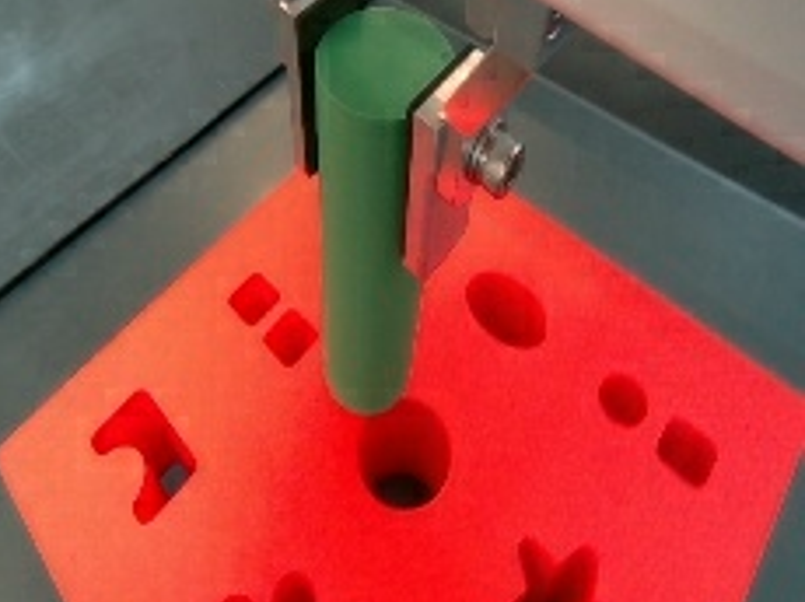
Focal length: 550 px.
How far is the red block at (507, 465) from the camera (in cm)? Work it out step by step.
Real size ≈ 29.5 cm
Opposite edges: (1, 465), (792, 465)
Apparent size = 792 − 1 = 791 px
Distance = focal length × real size ÷ apparent size = 550 × 29.5 ÷ 791 = 20.5 cm
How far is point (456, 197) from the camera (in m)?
0.118
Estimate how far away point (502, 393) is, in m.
0.215
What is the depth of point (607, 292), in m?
0.236
